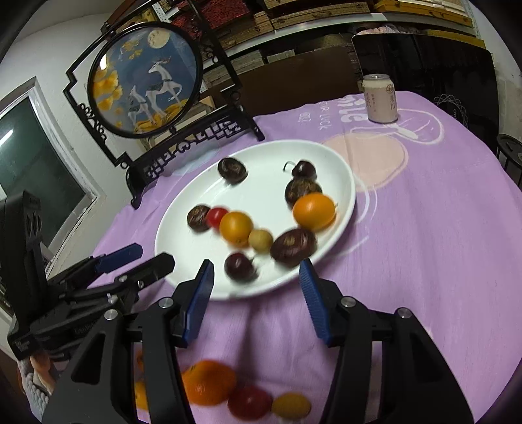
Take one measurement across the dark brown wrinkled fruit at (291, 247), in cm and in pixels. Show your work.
Real size ≈ 3.9 cm
Edge pixels: (275, 259), (313, 233)
Size in pixels = √((313 − 275)² + (259 − 233)²) = 46 px
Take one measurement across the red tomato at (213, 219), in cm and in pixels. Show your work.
Real size ≈ 2.6 cm
Edge pixels: (210, 226), (220, 207)
Size in pixels = √((220 − 210)² + (226 − 207)²) = 21 px
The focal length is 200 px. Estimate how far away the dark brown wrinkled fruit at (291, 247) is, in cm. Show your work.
Distance = focal length × real size ÷ size in pixels = 200 × 3.9 ÷ 46 = 17.0 cm
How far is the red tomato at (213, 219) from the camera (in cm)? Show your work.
Distance = focal length × real size ÷ size in pixels = 200 × 2.6 ÷ 21 = 24.8 cm
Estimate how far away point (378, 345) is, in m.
0.102
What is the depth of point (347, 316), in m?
0.069
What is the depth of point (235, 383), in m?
0.103
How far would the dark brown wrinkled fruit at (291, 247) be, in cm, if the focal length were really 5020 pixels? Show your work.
Distance = focal length × real size ÷ size in pixels = 5020 × 3.9 ÷ 46 = 425.6 cm
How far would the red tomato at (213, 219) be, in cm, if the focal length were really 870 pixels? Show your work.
Distance = focal length × real size ÷ size in pixels = 870 × 2.6 ÷ 21 = 107.7 cm
